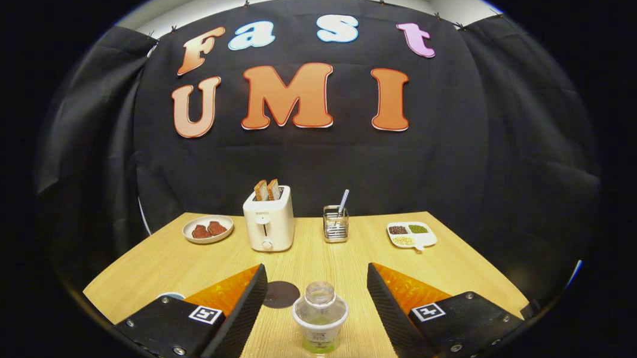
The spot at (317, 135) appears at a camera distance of 26.9 inches.
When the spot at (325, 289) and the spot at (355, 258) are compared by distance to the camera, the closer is the spot at (325, 289).
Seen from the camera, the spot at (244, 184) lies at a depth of 29.3 inches.
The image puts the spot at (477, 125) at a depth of 25.3 inches.
